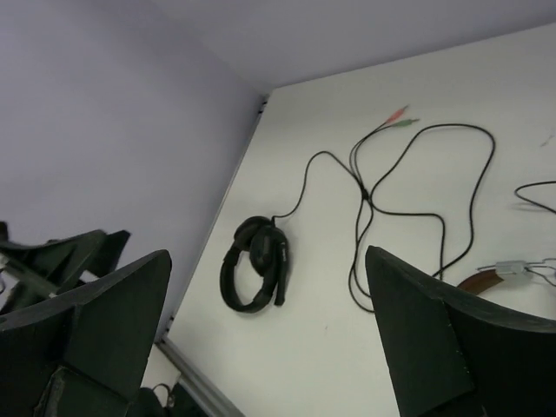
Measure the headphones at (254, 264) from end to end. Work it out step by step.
Physical size ≈ 17.6 cm
Edges: (249, 312), (260, 216)
Size in pixels = √((260 − 249)² + (312 − 216)²) = 97 px
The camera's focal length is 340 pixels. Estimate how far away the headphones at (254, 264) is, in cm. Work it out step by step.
Distance = focal length × physical size ÷ size in pixels = 340 × 17.6 ÷ 97 = 61.7 cm
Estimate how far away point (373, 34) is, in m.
0.630
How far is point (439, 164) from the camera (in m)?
0.505
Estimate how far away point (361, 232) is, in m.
0.551
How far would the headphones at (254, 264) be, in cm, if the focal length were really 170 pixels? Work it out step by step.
Distance = focal length × physical size ÷ size in pixels = 170 × 17.6 ÷ 97 = 30.8 cm
